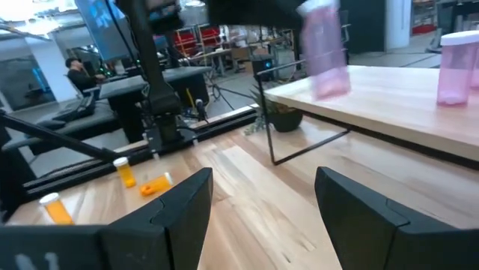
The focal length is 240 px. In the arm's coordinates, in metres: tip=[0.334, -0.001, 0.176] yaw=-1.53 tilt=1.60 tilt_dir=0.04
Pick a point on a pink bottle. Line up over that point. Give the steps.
Pink bottle: pixel (328, 73)
Where the gripper would land: below the picture
Error right in the picture ≈ 0.054 m
Error up in the picture ≈ 0.066 m
Picture right, in the arm's axes = (cos(yaw), sin(yaw)) = (cos(-1.53), sin(-1.53)) = (0.041, -0.999)
Picture up, in the arm's axes = (-sin(yaw), cos(yaw)) = (0.999, 0.041)
Move = error right × picture right + error up × picture up = 0.054 × (0.041, -0.999) + 0.066 × (0.999, 0.041) = (0.068, -0.051) m
Goal = tip + move = (0.334, -0.001) + (0.068, -0.051) = (0.402, -0.052) m
Length of the move = √(0.068² + (-0.051)²) = 0.085 m
Lined up before moving (within 0.02 m)? 0.085 ≥ 0.02, so no
